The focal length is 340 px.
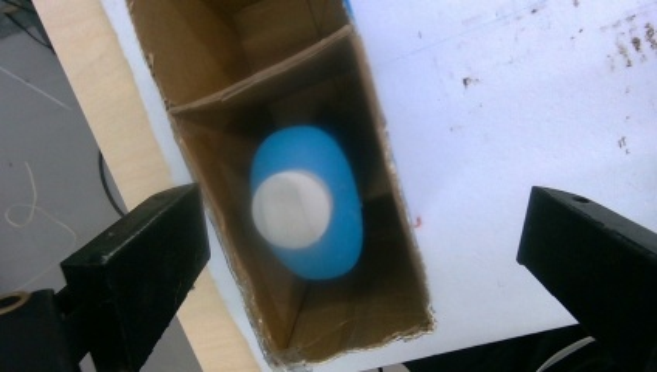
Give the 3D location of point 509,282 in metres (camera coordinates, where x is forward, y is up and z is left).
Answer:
(0.327, -0.094, -0.176)

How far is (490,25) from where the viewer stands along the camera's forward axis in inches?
11.26

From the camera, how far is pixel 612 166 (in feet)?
0.967

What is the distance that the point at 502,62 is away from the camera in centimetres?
29.0

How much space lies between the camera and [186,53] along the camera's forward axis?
0.202 metres

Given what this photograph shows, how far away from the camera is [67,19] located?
34.8 cm

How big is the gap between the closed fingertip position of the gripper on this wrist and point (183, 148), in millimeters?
98

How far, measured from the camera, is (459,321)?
0.341 m

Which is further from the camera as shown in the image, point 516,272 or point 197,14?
point 516,272

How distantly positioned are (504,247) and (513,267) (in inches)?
0.90

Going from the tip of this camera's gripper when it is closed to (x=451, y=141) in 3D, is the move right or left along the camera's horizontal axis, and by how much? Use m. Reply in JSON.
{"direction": "right", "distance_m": 0.103}

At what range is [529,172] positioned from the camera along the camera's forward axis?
0.305 meters

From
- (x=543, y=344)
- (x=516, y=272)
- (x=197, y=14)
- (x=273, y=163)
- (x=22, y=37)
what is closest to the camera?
(x=273, y=163)

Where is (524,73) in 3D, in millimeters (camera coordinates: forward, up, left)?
(290, 98, -170)

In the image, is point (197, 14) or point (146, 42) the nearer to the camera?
point (146, 42)

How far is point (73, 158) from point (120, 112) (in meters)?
1.018

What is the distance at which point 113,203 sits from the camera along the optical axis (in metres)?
1.147

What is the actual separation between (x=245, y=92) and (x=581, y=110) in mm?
288

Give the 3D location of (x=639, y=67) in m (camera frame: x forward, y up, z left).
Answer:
(0.278, 0.099, -0.258)

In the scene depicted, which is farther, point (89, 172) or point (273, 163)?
point (89, 172)

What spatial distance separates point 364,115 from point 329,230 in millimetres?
184

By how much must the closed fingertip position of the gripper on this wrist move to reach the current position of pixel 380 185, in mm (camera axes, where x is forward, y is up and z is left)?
(205, 9, -39)

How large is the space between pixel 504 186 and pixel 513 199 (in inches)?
0.58

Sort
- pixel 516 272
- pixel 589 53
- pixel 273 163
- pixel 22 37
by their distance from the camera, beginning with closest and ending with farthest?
pixel 273 163 → pixel 589 53 → pixel 516 272 → pixel 22 37

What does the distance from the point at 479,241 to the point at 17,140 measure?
4.896 feet

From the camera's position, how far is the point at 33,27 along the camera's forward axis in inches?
42.33

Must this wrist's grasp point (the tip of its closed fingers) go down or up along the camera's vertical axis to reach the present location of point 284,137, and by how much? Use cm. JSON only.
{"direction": "up", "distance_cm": 3.1}
